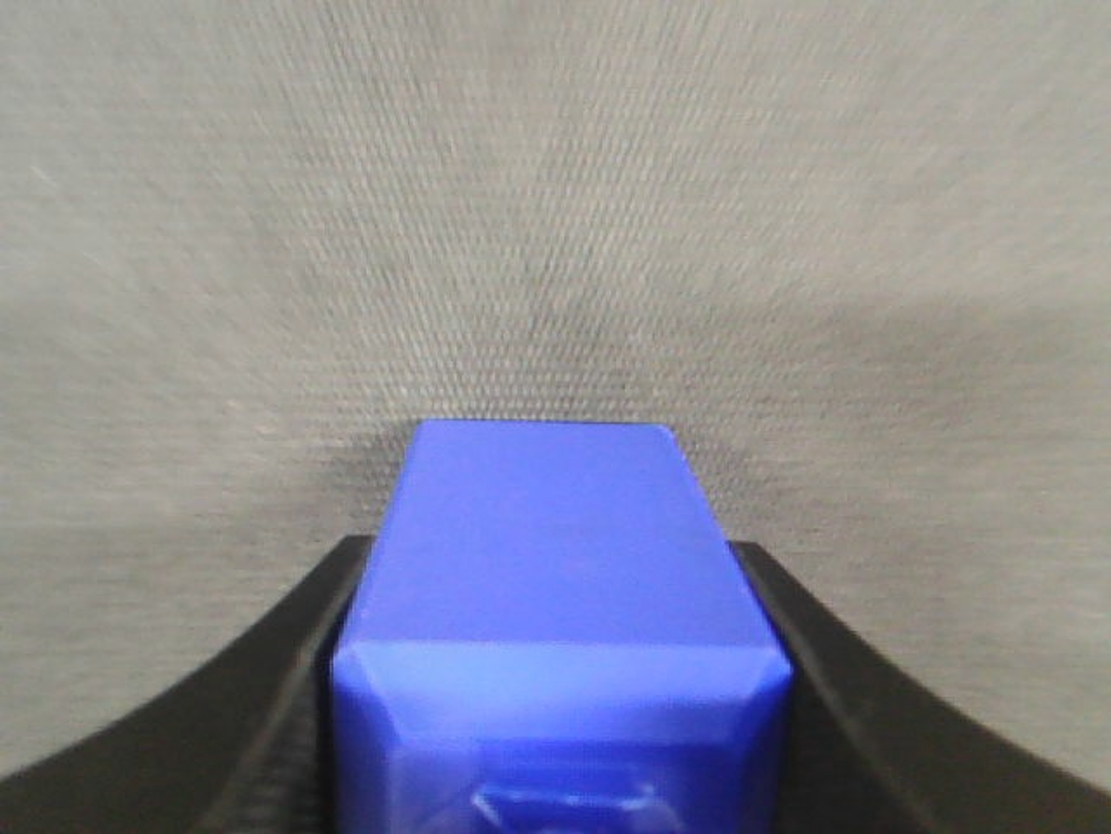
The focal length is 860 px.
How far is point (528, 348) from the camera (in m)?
0.168
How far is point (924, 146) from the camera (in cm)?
16.4
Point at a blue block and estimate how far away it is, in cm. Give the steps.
Location: (561, 661)
Endpoints: (344, 627), (769, 627)
Size in pixels = 769 - 344 = 425 px
True size ≈ 4.2 cm
Depth = focal length · true size / size in pixels = 860 · 4.2 / 425 = 8.5 cm
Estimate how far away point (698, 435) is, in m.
0.174
